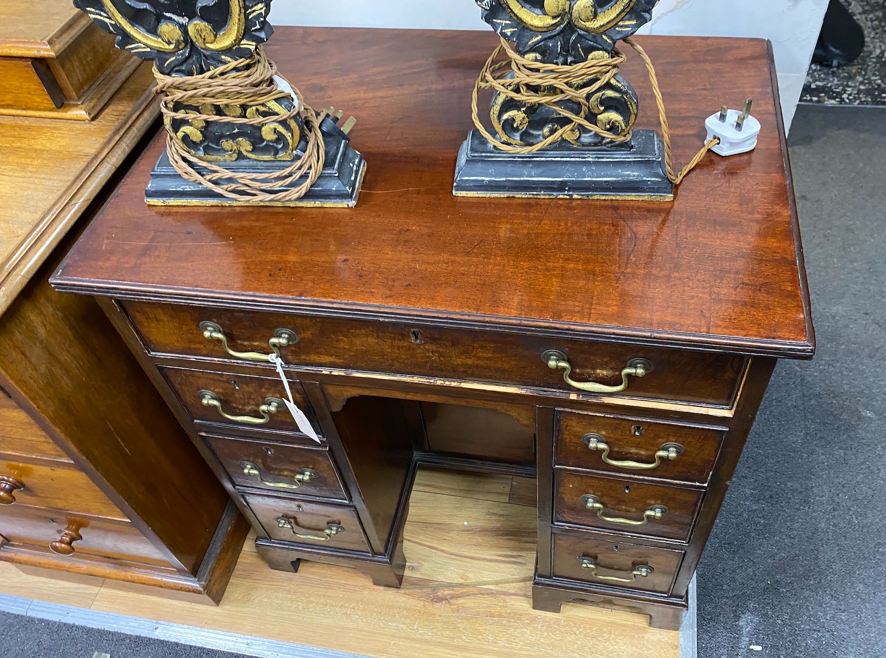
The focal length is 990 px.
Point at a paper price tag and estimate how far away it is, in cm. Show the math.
Location: (291, 402)
Edges: (270, 354), (317, 442)
Size in pixels = √((317 - 270)² + (442 - 354)²) = 100 px
Actual size ≈ 11.2 cm
Distance = focal length · actual size / size in pixels = 990 · 11.2 / 100 = 110.9 cm
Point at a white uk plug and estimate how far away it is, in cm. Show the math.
Location: (733, 130)
Edges: (708, 134), (759, 127)
Size in pixels = √((759 - 708)² + (134 - 127)²) = 51 px
Actual size ≈ 5.4 cm
Distance = focal length · actual size / size in pixels = 990 · 5.4 / 51 = 104.8 cm
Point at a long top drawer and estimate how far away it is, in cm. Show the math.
Location: (438, 350)
Edges: (132, 319), (739, 381)
Size in pixels = √((739 - 132)² + (381 - 319)²) = 610 px
Actual size ≈ 61.6 cm
Distance = focal length · actual size / size in pixels = 990 · 61.6 / 610 = 100.0 cm
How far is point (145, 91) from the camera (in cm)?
121.4
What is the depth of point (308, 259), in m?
0.996
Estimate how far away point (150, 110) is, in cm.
120.0
